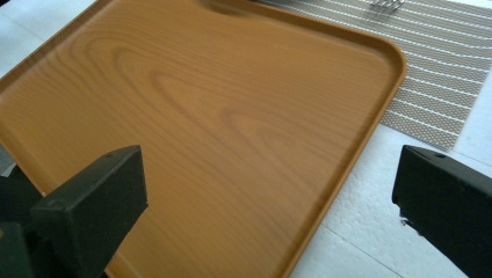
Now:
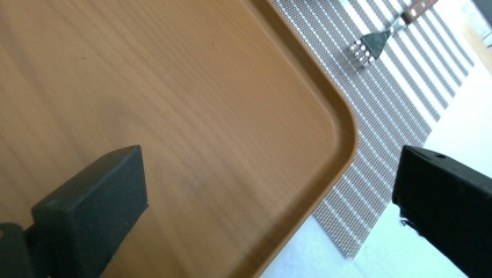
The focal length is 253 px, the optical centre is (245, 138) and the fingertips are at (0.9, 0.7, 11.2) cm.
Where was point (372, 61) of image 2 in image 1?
[403, 1]
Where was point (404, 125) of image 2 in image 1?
[468, 27]
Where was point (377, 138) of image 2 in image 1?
[433, 49]
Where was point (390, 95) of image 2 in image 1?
[438, 13]
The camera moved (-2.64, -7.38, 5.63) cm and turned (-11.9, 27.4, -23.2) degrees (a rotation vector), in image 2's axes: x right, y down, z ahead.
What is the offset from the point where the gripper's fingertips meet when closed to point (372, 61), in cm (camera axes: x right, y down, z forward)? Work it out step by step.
Match in image 1: (403, 1)
Lens distortion: small
Without the rotation = (403, 1) rotated by (11.9, -27.4, 23.2) degrees = (320, 9)
Parallax in x = 320 - 372 = -52 px
Pixels from centre = 320 - 245 = 75 px
Depth = (focal length * move right - pixels from centre * move ahead) / parallax = (253 * (-2.64) - 75 * 5.63) / (-52) = (-667.92 - 422.25) / (-52) = -1090.17 / (-52) = 21.0 cm
Right of the camera = (x - centre x) * depth / focal length = (372 - 245) * 21.0 / 253 = 10.5 cm
Down from the camera = (y - centre y) * depth / focal length = (61 - 138) * 21.0 / 253 = -6.4 cm
From the fingertips = (right, down, depth) - fingertips = (10.5, -6.4, 21.0) - (0.9, 0.7, 11.2) = (9.6, -7.1, 9.8) cm
Between the fingers? no
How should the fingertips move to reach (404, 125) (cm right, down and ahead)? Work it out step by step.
Match in image 1: (468, 27)
Lens distortion: small
Without the rotation = (468, 27) rotated by (11.9, -27.4, 23.2) degrees = (345, 59)
Parallax in y = 59 - 125 = -66 px
Pixels from centre = 59 - 138 = -79 px
Depth = (focal length * move down - pixels from centre * move ahead) / parallax = (253 * (-7.38) - (-79) * 5.63) / (-66) = (-1867.14 - (-444.77)) / (-66) = -1422.37 / (-66) = 21.6 cm
Right of the camera = (x - centre x) * depth / focal length = (404 - 245) * 21.6 / 253 = 13.6 cm
Down from the camera = (y - centre y) * depth / focal length = (125 - 138) * 21.6 / 253 = -1.1 cm
From the fingertips = (right, down, depth) - fingertips = (13.6, -1.1, 21.6) - (0.9, 0.7, 11.2) = (12.7, -1.8, 10.4) cm
Between the fingers? no
